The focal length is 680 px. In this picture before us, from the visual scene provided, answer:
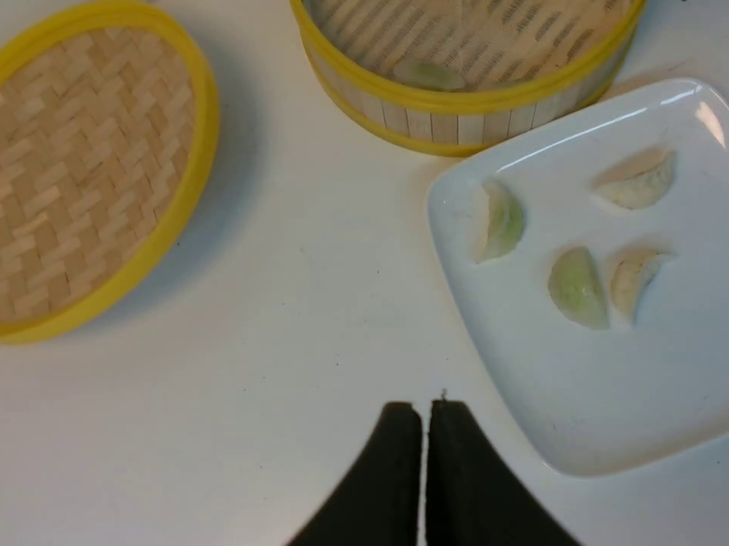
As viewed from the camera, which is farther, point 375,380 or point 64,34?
point 64,34

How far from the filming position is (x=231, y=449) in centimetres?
46.0

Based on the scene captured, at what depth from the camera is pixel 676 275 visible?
0.45 m

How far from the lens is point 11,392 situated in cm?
49.3

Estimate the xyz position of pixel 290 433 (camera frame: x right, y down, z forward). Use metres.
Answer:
(-0.049, 0.107, 0.458)

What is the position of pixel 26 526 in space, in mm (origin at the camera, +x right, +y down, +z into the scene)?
(-219, 165, 462)

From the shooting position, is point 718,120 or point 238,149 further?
point 238,149

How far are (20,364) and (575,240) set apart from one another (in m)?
0.40

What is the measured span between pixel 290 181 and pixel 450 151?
4.77 inches

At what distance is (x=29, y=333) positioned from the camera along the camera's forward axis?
440 mm

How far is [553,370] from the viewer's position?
1.453 ft

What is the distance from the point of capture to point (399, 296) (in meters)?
0.48

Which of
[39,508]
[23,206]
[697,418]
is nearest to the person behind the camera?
[697,418]

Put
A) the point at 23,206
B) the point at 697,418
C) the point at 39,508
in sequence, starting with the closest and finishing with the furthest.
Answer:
the point at 697,418
the point at 39,508
the point at 23,206

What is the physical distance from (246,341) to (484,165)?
207mm

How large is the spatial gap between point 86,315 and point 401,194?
22.5 centimetres

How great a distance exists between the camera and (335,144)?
52.3 centimetres

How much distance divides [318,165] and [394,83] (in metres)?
0.10

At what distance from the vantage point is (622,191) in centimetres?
47.1

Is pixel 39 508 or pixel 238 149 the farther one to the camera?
pixel 238 149

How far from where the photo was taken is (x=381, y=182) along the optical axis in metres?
0.51

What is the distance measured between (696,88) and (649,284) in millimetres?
146

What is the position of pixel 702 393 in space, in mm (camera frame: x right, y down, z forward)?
(216, 77, 427)
